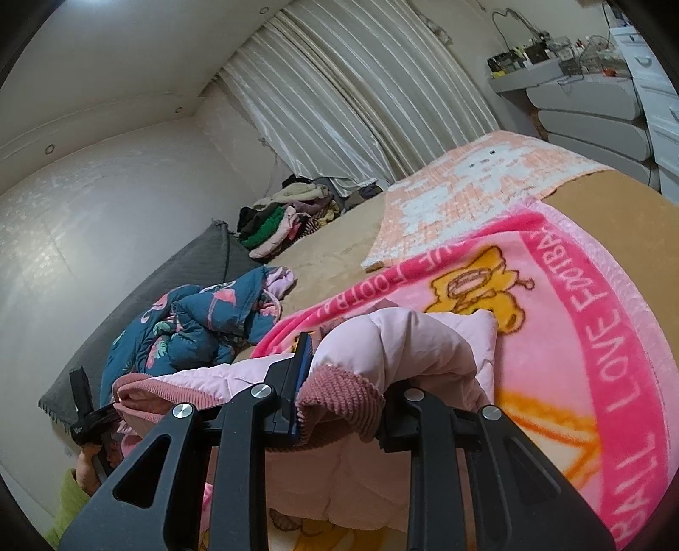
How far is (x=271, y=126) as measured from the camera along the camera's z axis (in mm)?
2401

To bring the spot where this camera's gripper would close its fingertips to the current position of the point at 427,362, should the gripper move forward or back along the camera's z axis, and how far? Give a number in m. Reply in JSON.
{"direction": "back", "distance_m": 0.039}

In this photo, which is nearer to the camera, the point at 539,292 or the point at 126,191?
the point at 539,292

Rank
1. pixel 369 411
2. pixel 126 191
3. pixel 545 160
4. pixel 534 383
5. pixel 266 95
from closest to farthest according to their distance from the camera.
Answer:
pixel 369 411 < pixel 534 383 < pixel 545 160 < pixel 126 191 < pixel 266 95

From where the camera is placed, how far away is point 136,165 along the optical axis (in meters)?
1.783

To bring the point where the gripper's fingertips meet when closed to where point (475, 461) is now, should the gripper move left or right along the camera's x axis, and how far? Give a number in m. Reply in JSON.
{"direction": "right", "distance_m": 0.040}

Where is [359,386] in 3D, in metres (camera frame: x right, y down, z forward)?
(0.006, 0.032, 0.072)

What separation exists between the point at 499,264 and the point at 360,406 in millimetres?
452

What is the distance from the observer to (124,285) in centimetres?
145.2

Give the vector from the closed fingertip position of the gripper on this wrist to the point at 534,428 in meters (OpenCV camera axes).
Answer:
(0.209, 0.124, 0.054)

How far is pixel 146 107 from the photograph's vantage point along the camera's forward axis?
5.515ft

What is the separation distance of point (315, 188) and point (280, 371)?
244.2cm

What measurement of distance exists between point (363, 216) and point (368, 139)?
1.362 m

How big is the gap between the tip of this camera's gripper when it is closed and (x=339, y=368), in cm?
5.3

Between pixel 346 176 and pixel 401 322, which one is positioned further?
pixel 346 176

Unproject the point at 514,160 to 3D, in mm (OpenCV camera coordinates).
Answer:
(618, -416, 687)

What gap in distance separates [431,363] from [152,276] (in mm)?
2090

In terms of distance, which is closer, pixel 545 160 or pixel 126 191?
pixel 545 160

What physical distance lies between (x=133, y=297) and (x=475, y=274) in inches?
76.75

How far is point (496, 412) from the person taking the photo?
63mm

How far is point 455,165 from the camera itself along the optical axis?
3.480 ft

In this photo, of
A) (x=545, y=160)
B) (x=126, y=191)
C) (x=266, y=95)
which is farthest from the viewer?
(x=266, y=95)

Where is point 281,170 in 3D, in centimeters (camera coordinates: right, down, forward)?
(-64.0, -123.1, 273.8)

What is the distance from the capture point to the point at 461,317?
1.184ft

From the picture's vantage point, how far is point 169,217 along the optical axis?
77.62 inches

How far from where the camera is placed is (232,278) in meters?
2.020

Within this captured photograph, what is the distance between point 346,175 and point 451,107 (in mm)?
1338
